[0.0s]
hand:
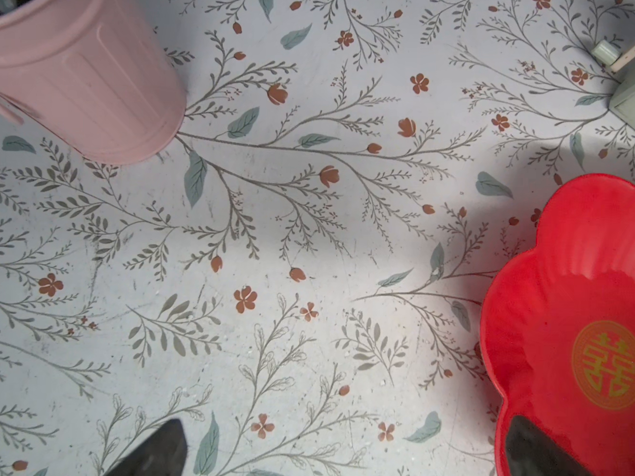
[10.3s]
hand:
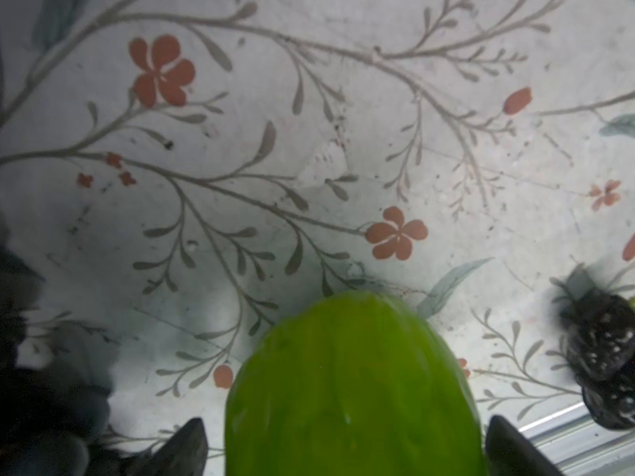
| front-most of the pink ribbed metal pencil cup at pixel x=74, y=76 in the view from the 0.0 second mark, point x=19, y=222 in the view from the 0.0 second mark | pink ribbed metal pencil cup at pixel x=74, y=76 in the view from the 0.0 second mark |
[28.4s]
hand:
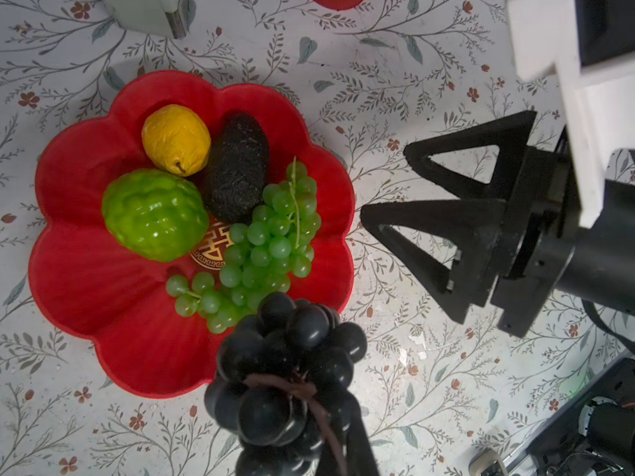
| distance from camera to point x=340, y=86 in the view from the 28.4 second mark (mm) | 362 |
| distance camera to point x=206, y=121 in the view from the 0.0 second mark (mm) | 257 |
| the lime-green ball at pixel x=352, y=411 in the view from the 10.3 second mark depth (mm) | 63 |
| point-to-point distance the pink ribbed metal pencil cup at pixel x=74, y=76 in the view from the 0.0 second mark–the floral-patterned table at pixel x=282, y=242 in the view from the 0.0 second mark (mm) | 139 |
